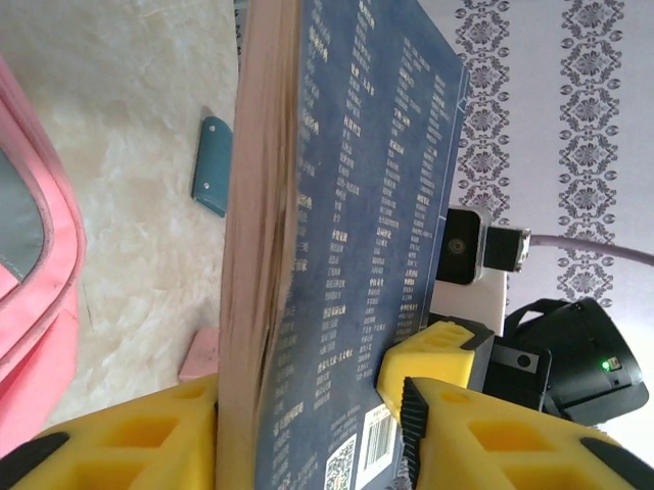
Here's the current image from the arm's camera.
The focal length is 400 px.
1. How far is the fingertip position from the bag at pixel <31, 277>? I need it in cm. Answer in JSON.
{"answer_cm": 17}
